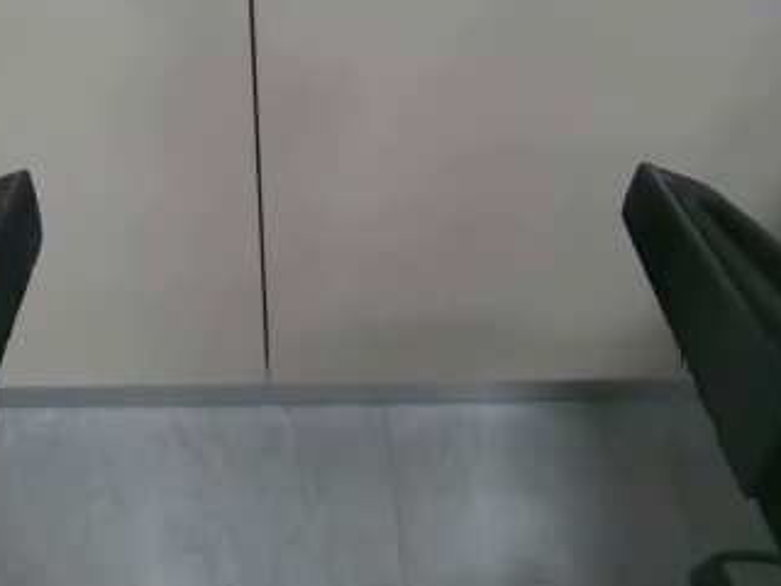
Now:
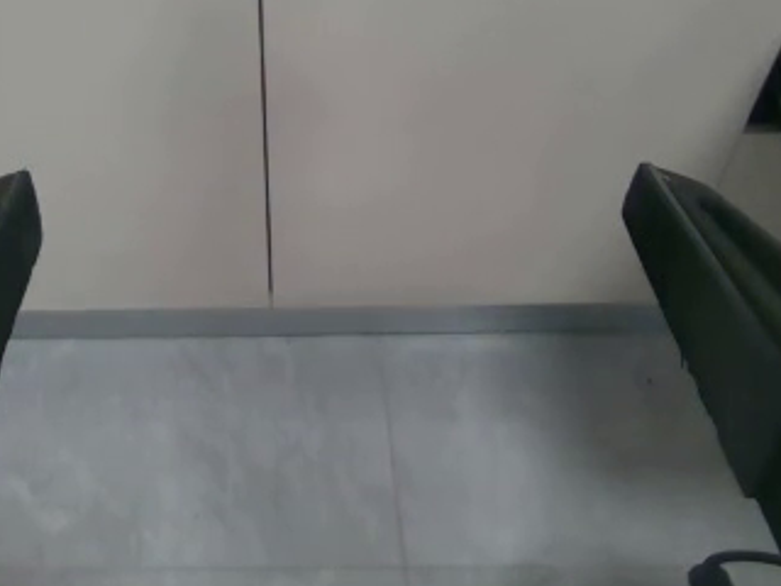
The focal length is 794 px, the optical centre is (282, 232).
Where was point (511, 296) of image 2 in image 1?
[531, 371]
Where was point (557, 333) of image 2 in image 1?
[578, 400]
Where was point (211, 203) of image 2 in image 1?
[200, 282]
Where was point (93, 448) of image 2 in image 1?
[73, 536]
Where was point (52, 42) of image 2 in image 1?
[14, 117]
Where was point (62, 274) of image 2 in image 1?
[39, 344]
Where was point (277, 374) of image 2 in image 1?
[274, 449]
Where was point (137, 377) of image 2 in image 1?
[122, 453]
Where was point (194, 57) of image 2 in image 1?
[178, 131]
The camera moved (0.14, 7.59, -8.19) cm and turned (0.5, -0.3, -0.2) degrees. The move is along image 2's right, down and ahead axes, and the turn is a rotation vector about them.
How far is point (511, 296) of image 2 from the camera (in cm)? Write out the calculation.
Same point in image 1: (531, 371)
Lens distortion: small
Without the rotation = (531, 371) rotated by (-0.5, 0.3, 0.2) degrees = (535, 379)
Shift in y = 379 − 296 = 83 px
Pixels from centre = 379 − 232 = 147 px
Depth = (focal length × move down − pixels from centre × move ahead) ÷ shift = (794 × 7.59 − 147 × (-8.19)) ÷ 83 = (6026.46 − (-1203.93)) ÷ 83 = 7230.39 ÷ 83 = 87.1 cm
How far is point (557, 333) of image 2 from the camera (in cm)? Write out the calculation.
Same point in image 1: (578, 400)
Lens distortion: small
Without the rotation = (578, 400) rotated by (-0.5, 0.3, 0.2) degrees = (583, 409)
Shift in y = 409 − 333 = 76 px
Pixels from centre = 409 − 232 = 177 px
Depth = (focal length × move down − pixels from centre × move ahead) ÷ shift = (794 × 7.59 − 177 × (-8.19)) ÷ 76 = (6026.46 − (-1449.63)) ÷ 76 = 7476.09 ÷ 76 = 98.4 cm
